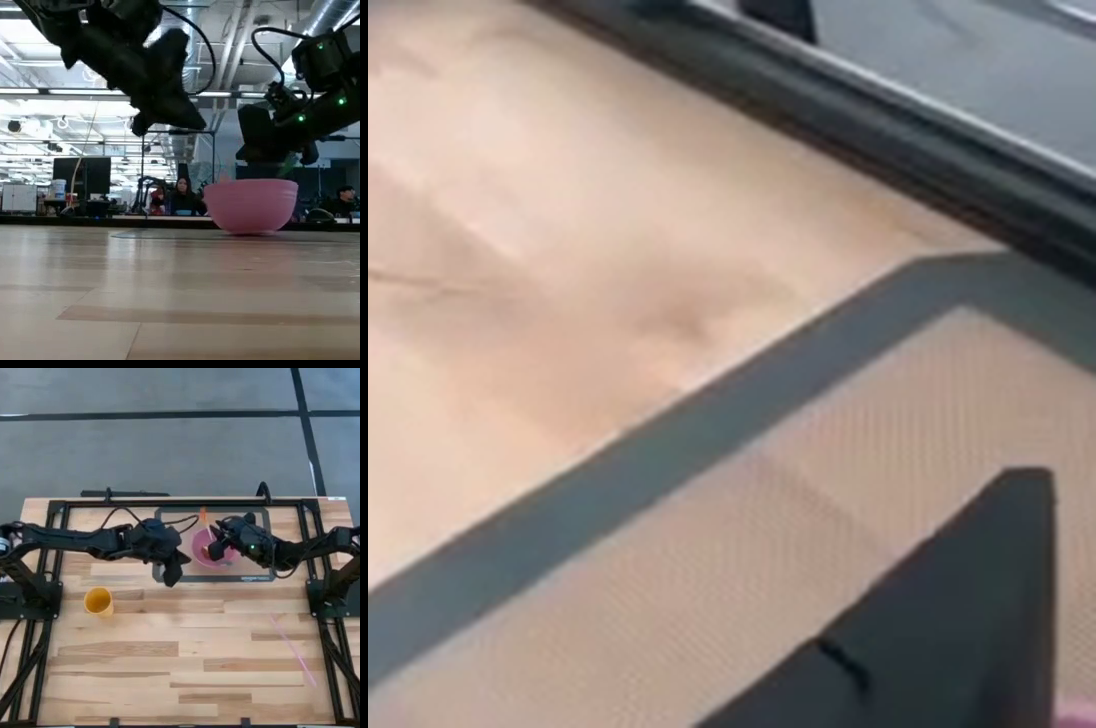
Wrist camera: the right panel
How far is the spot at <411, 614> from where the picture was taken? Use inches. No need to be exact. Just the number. 12
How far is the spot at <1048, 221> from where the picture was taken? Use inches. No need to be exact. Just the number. 14
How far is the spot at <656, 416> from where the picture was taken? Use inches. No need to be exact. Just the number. 14
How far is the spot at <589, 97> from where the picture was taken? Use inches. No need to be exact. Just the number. 19
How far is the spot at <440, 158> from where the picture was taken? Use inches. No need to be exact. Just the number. 18
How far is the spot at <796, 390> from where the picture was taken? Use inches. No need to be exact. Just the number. 13
